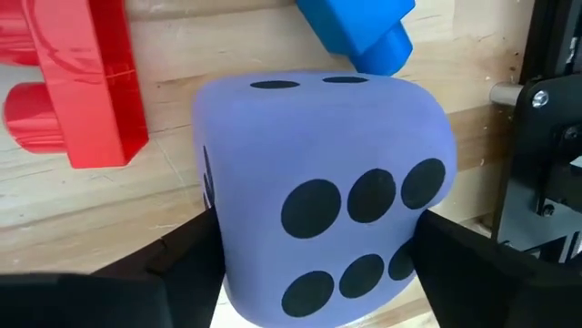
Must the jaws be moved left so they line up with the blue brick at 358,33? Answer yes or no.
no
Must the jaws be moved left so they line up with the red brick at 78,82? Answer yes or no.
yes
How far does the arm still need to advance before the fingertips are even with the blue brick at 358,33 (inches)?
Something like 1.0 in.
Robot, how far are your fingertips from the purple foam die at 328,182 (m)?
roughly 0.038 m
